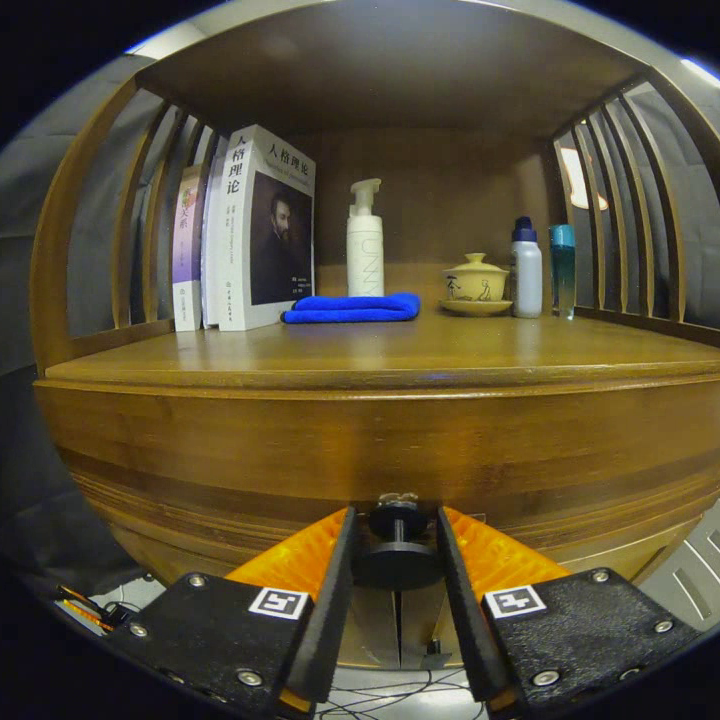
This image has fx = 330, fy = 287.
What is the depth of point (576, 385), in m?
0.125
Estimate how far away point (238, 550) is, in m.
0.144
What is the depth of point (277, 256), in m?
0.336
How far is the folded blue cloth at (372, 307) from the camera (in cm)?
35.0
